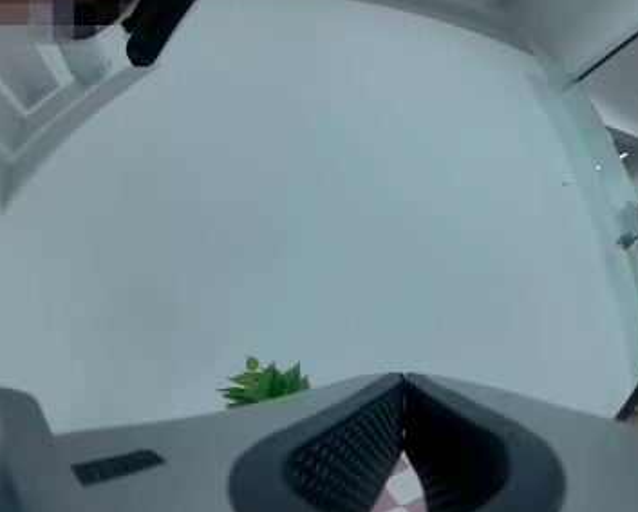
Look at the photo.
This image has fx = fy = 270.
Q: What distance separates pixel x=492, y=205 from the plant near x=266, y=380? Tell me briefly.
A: Just about 36.7 inches.
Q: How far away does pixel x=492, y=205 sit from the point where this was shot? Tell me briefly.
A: Maybe 34.0 inches.
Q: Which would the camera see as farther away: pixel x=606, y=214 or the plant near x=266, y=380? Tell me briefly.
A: Looks like pixel x=606, y=214.
